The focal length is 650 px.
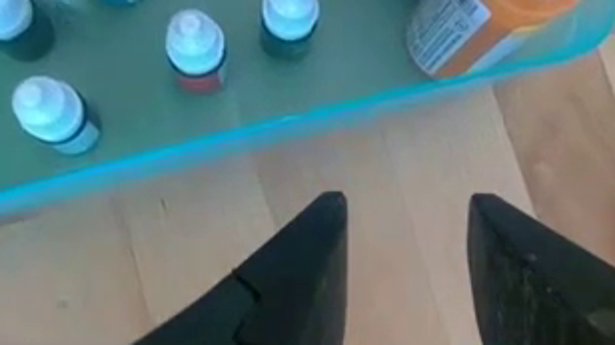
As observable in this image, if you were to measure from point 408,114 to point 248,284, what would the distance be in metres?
0.174

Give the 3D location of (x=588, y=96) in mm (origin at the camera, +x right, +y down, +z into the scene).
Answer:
(109, -30, 244)

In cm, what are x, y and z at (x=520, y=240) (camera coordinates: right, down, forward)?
(2.8, 0.9, 8.4)

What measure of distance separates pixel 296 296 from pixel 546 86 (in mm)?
203

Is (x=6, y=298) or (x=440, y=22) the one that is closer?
(x=440, y=22)

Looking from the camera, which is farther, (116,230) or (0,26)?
(116,230)

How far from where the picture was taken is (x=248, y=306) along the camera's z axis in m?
0.067

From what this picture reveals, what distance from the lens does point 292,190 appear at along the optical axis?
0.755 ft

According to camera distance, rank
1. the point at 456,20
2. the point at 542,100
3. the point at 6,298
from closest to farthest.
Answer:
1. the point at 456,20
2. the point at 6,298
3. the point at 542,100

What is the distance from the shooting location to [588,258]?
7.8 cm

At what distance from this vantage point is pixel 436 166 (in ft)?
0.774

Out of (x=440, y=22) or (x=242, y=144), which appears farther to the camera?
(x=242, y=144)

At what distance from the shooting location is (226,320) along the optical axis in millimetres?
64

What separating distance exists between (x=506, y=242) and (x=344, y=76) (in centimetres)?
15.8

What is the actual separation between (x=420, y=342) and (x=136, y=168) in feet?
0.376

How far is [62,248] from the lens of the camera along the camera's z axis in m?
0.222

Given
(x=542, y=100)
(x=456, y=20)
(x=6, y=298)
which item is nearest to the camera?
(x=456, y=20)

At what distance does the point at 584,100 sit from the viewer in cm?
24.4

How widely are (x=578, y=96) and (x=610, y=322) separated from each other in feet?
0.658

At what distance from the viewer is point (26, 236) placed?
0.725 ft

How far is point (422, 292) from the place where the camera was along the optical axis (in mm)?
230

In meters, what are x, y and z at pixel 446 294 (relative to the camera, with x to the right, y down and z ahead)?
(0.050, 0.043, 0.230)

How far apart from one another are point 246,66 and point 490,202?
14.8 centimetres
